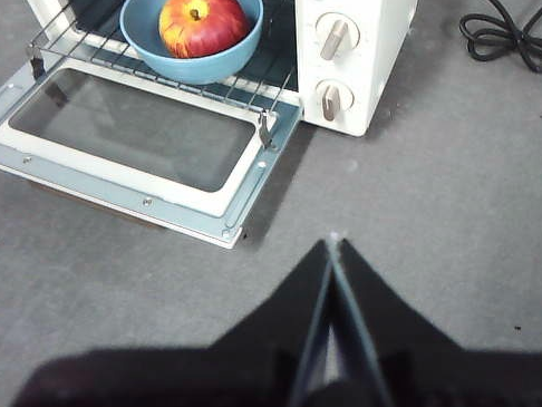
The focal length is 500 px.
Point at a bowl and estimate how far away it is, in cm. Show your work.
Location: (141, 10)
Endpoints: (121, 15), (260, 34)
Apparent size = sqrt((260 - 121)^2 + (34 - 15)^2) = 140 px
Actual size: about 12.2 cm
Depth = focal length * actual size / apparent size = 500 * 12.2 / 140 = 43.6 cm
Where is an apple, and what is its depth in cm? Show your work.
Location: (203, 19)
Endpoints: (163, 39), (238, 2)
Apparent size = sqrt((238 - 163)^2 + (39 - 2)^2) = 84 px
Actual size: about 7.0 cm
Depth = focal length * actual size / apparent size = 500 * 7.0 / 84 = 41.7 cm
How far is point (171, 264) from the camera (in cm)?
44.4
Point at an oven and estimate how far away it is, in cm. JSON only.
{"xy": [175, 155], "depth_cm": 51.3}
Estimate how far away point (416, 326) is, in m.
0.09
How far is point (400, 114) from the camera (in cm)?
55.7
